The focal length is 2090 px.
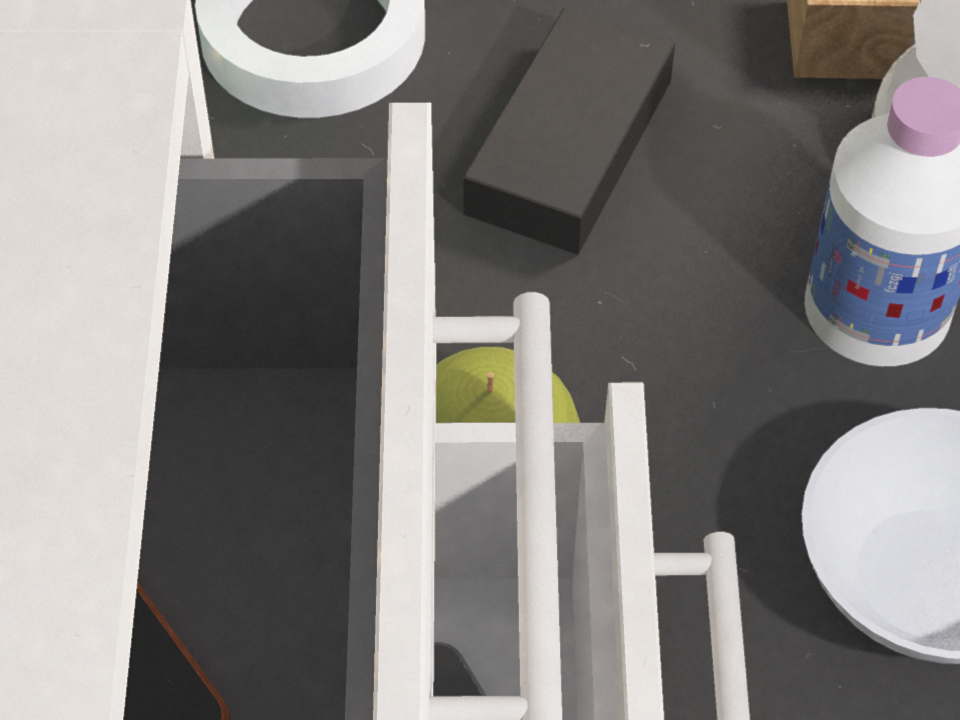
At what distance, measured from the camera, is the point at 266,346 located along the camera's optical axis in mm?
686

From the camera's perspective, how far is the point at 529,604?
57.3cm

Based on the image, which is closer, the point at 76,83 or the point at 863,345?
the point at 76,83

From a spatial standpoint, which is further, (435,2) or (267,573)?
(435,2)

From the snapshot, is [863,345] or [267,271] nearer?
[267,271]

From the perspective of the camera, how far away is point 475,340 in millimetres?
630

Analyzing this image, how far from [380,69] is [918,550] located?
332 mm

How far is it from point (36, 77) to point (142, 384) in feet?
0.363

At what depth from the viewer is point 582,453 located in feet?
2.426

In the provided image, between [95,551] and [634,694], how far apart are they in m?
0.218

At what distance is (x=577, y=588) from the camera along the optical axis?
77.4 cm

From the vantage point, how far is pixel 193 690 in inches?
24.37

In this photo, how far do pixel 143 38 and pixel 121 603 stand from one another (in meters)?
0.181

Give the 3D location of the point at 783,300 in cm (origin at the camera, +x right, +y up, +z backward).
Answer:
(13.3, 2.6, -91.7)

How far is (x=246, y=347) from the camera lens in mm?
687

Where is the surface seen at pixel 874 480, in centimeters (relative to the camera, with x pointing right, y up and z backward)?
(15.9, -4.9, -84.5)

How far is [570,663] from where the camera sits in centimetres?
79.2
